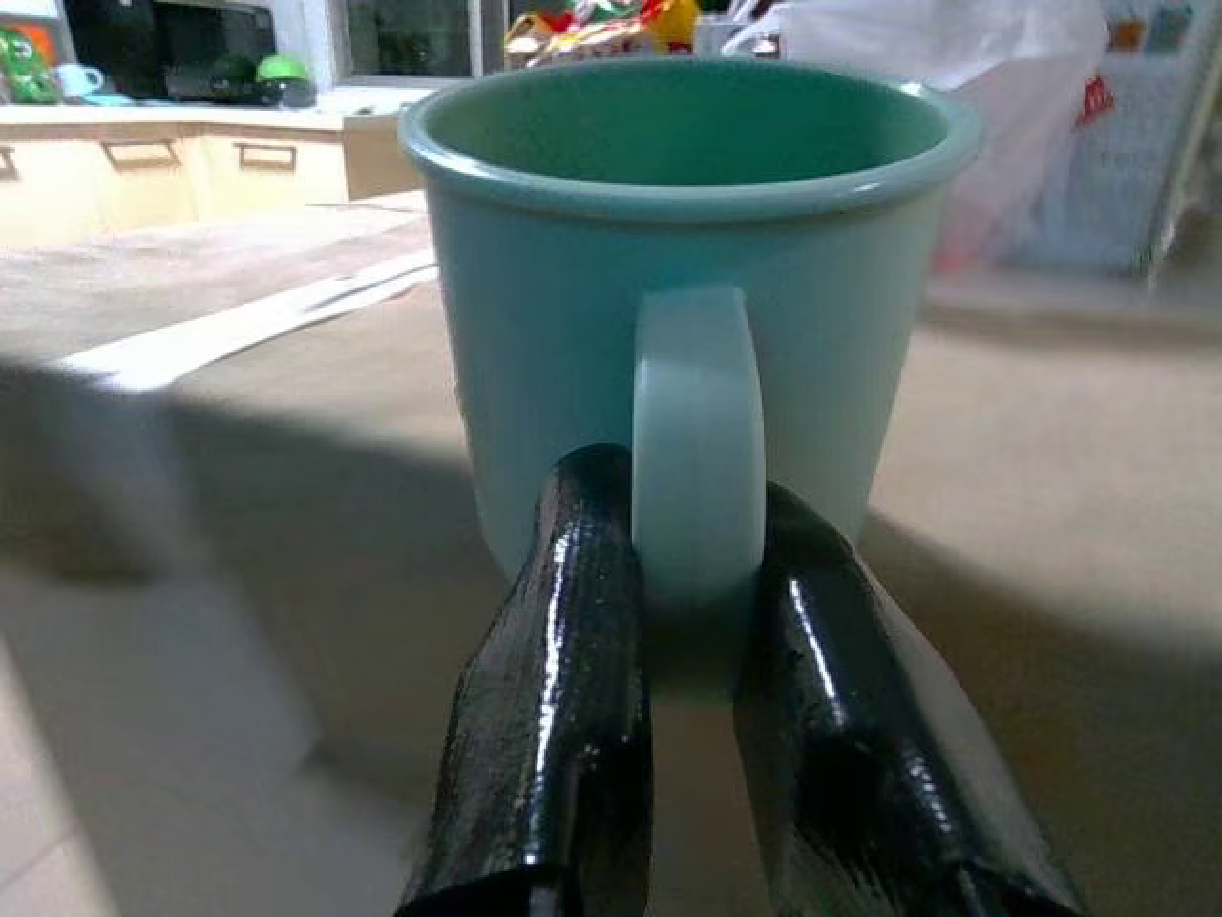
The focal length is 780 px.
Q1. Work out how far the handle at x=697, y=411 is from the camera's viewpoint. Tell me briefly.
A1. It's about 7.0 centimetres away.

Q2. What distance is the mint-green mug from the camera at? Tell me briefly.
A2. Roughly 8.3 centimetres.

Q3. Next: overall length of the handle at x=697, y=411. Tell me briefly.
A3. It measures roughly 4.1 centimetres.

Q4. width of the handle at x=697, y=411? Tell me briefly.
A4. Just about 1.2 centimetres.

Q5. If I drew a straight line from the mint-green mug at x=684, y=247 to the handle at x=697, y=411, how long would it be? Tell me briefly.
A5. Estimated: 2.3 centimetres.

